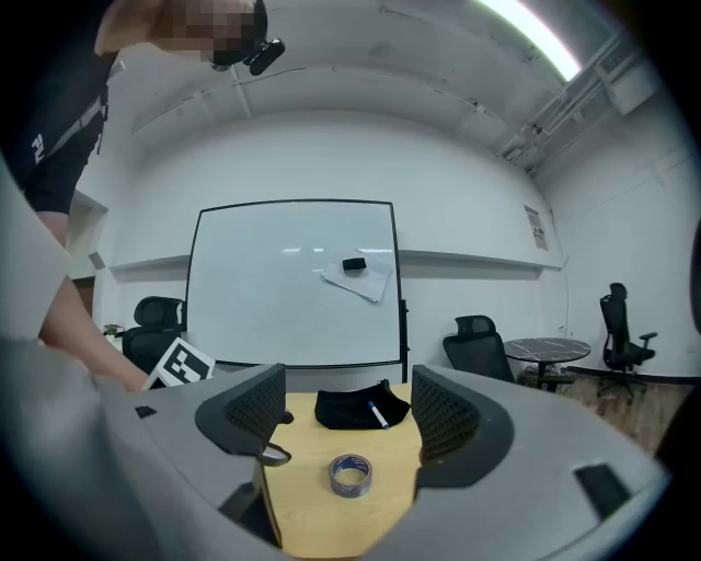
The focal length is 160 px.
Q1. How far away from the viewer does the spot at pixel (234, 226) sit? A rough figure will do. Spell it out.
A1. Thirty inches.

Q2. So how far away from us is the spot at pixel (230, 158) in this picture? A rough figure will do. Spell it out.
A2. Thirty-eight inches.

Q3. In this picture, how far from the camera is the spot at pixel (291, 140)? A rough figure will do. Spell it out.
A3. Forty-one inches.

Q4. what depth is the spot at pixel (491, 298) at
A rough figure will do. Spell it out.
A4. Forty-five inches.

